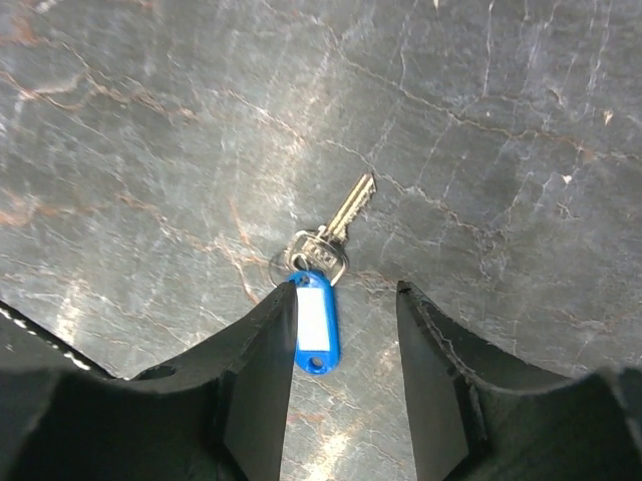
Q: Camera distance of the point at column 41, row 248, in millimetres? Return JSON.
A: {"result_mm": 227}
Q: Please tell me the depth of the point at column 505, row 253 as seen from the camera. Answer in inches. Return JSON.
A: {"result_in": 6.4}
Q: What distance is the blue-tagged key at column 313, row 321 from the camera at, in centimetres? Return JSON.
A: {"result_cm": 18.8}
